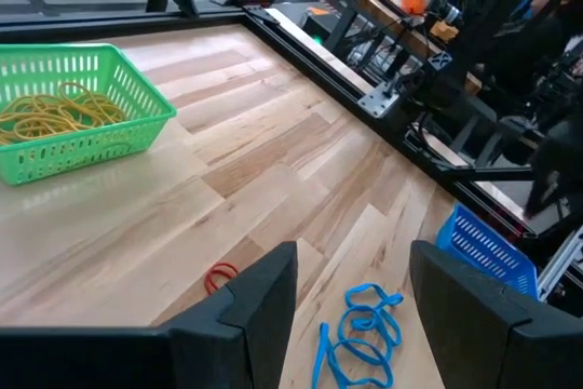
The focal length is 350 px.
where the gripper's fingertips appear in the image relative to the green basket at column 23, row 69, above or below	Below
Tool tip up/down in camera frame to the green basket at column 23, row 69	Up
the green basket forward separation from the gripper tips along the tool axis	236 mm
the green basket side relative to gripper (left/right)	Left
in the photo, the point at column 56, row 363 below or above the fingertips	Below
